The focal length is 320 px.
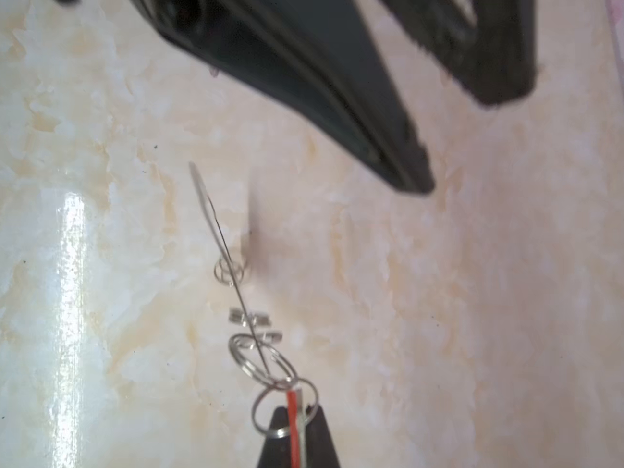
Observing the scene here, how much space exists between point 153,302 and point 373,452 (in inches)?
8.32

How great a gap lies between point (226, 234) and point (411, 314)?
0.574 feet

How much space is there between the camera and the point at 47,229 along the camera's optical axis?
0.780 feet

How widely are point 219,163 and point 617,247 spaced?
1.350ft

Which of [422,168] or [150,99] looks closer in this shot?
[422,168]

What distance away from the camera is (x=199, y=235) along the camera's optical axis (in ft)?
0.859

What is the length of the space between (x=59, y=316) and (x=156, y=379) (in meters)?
0.084

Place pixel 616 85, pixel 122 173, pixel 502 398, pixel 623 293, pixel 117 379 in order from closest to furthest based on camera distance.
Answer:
1. pixel 117 379
2. pixel 122 173
3. pixel 502 398
4. pixel 623 293
5. pixel 616 85

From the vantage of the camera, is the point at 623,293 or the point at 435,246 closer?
the point at 435,246

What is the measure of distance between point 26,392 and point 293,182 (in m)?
0.249

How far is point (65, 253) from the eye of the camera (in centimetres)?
23.8

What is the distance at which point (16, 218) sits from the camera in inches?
9.21

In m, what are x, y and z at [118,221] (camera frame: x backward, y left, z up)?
(-0.250, 0.154, 0.009)

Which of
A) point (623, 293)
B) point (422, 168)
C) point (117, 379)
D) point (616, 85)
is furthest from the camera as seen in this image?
point (616, 85)

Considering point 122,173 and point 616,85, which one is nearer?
point 122,173

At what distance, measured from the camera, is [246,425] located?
24.7 centimetres

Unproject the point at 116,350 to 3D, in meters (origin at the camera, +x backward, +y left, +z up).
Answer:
(-0.235, 0.149, -0.082)

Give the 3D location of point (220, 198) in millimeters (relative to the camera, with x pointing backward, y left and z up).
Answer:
(-270, 78, 28)

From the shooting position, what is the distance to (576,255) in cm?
34.0

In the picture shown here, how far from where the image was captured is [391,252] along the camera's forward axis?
0.296 meters

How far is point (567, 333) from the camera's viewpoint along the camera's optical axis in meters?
0.323

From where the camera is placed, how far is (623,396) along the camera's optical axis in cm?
32.5

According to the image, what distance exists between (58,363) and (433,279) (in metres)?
0.310
